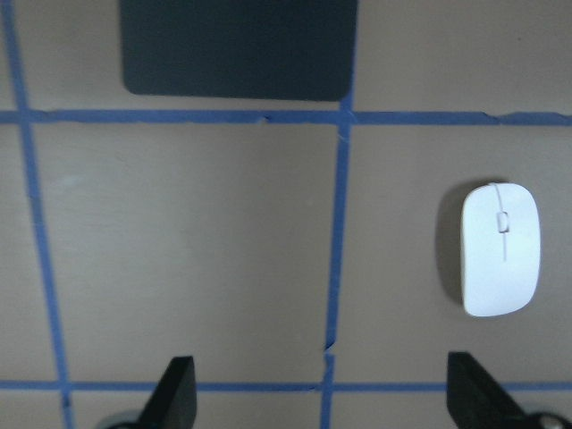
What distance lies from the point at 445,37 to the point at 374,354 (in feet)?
0.866

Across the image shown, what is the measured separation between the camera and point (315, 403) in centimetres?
38.2

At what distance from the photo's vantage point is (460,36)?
29.1 centimetres

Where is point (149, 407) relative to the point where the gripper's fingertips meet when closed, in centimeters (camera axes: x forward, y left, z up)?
(-4.7, 4.9, 0.7)

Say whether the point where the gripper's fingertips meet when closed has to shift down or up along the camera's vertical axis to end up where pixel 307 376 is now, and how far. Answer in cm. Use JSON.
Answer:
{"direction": "down", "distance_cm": 8.9}

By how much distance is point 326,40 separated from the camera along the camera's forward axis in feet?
0.953

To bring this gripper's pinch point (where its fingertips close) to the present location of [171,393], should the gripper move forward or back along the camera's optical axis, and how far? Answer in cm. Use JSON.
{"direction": "back", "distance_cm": 4.0}

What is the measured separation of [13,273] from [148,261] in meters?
0.114

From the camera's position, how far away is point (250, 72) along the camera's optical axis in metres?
0.296

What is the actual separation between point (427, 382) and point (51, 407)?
0.349 m

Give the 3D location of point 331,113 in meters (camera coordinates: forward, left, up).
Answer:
(0.306, -0.029, 0.072)

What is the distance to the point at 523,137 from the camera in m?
0.312

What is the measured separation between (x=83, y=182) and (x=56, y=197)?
0.025m

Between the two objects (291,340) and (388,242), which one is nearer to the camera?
(388,242)

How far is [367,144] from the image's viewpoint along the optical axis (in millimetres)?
313

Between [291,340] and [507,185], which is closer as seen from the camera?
[507,185]

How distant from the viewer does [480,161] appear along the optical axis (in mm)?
317

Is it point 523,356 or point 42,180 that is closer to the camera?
point 42,180

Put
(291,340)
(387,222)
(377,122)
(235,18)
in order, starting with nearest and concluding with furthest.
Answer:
(235,18) → (377,122) → (387,222) → (291,340)

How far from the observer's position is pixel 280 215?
0.329 metres

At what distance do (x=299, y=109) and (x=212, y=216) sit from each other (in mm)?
108

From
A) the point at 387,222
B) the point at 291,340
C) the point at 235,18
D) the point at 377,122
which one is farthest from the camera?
the point at 291,340

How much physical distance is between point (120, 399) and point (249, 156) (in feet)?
0.842

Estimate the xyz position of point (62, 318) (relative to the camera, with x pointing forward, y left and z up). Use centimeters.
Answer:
(35.4, 19.7, -9.2)

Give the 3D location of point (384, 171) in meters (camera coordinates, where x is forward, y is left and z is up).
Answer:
(0.319, -0.072, 0.031)

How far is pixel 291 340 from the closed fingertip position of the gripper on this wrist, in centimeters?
21.0

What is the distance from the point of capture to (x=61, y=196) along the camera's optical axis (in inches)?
12.71
